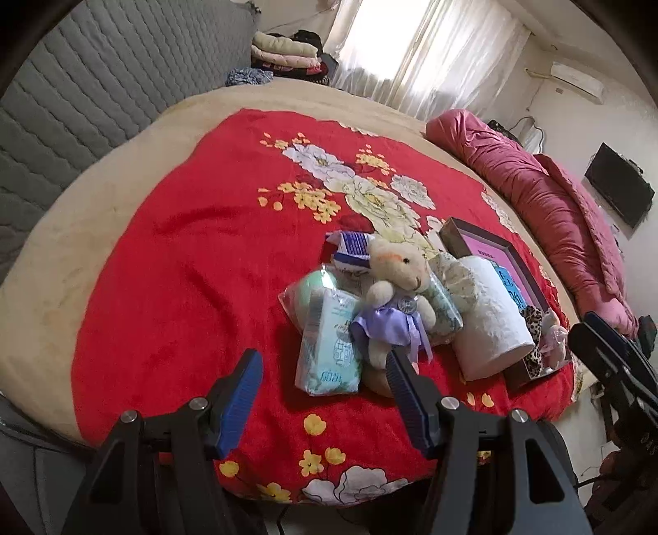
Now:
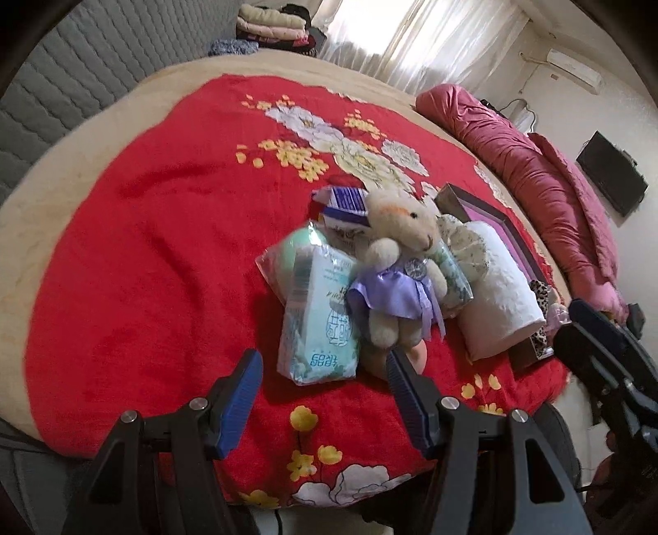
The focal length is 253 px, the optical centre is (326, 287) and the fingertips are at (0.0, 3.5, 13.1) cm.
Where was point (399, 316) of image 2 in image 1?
[392, 343]
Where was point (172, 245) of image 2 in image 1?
[207, 280]
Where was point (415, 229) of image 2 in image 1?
[406, 273]
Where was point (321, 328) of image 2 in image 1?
[329, 352]
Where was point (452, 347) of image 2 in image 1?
[446, 369]
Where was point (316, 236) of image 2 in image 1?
[328, 278]
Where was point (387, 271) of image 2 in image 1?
[383, 307]
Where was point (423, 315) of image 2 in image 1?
[411, 343]
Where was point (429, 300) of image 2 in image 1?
[418, 330]
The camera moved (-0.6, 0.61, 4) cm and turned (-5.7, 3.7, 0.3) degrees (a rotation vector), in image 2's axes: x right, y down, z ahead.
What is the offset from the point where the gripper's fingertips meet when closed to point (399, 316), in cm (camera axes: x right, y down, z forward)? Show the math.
In image 1: (392, 343)
Lens distortion: small
With the camera's turn undone = (392, 343) rotated by (5.7, -3.7, -0.3) degrees = (374, 316)
Parallax in x = 374 − 399 = -25 px
Pixels from centre = 374 − 326 = 48 px
Depth = (focal length × move right − pixels from centre × move ahead) / parallax = (253 × (-0.6) − 48 × 4) / (-25) = (-151.8 − 192) / (-25) = -343.8 / (-25) = 13.8 cm
Right of the camera = (x − centre x) × depth / focal length = (399 − 326) × 13.8 / 253 = 4.0 cm
Down from the camera = (y − centre y) × depth / focal length = (316 − 287) × 13.8 / 253 = 1.6 cm
From the fingertips = (right, down, depth) − fingertips = (4.0, 1.6, 13.8) − (0.0, 3.5, 13.1) = (4.0, -1.9, 0.7) cm
Between the fingers? maybe
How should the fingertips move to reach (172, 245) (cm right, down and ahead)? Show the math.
In image 1: (207, 280)
Lens distortion: too large to triangulate
Depth by eye ≈ 16.4 cm
Right of the camera ≈ -11.6 cm
Down from the camera ≈ -3.2 cm
From the fingertips = (right, down, depth) − fingertips = (-11.6, -3.2, 16.4) − (0.0, 3.5, 13.1) = (-11.6, -6.7, 3.3) cm
Between the fingers? no
